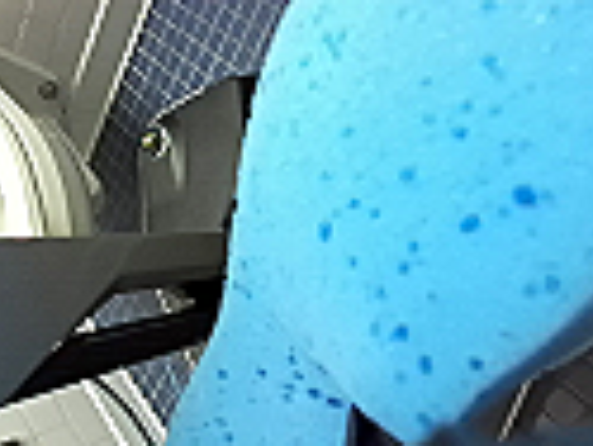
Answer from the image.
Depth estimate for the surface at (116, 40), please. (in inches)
Looks like 46.3 inches.
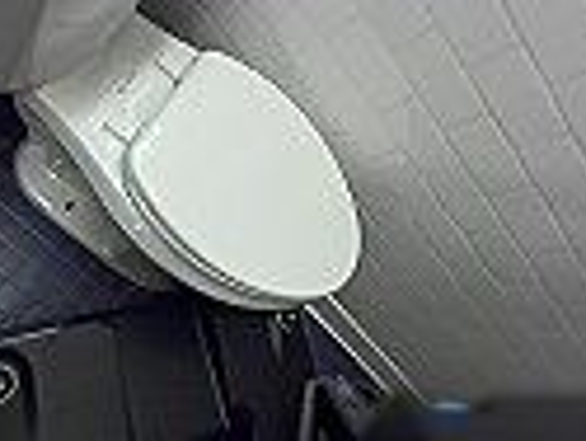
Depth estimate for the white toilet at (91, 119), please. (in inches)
Looks like 22.0 inches.
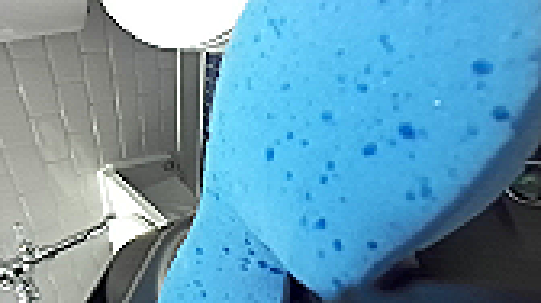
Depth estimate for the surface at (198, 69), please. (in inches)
Looks like 44.5 inches.
